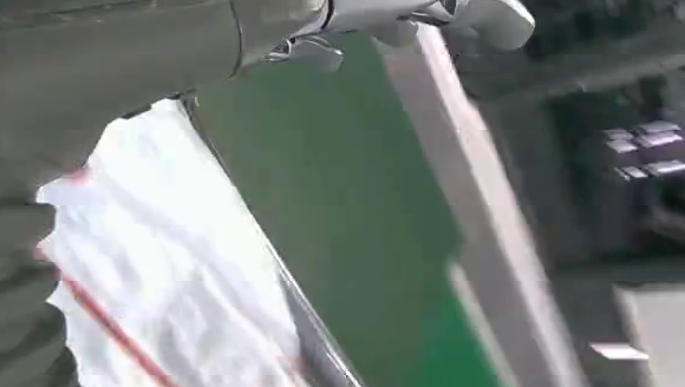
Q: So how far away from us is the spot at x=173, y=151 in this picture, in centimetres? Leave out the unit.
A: 31.9
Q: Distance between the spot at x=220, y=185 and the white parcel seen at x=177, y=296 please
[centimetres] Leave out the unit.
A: 7.3
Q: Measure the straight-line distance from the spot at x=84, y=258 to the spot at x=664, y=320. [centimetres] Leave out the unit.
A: 318.3
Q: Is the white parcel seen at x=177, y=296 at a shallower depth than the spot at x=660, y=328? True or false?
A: True.
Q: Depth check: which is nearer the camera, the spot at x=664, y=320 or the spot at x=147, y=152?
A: spot at x=147, y=152
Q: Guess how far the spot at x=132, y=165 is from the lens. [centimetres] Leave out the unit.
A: 29.9
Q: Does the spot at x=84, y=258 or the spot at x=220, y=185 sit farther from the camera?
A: spot at x=220, y=185
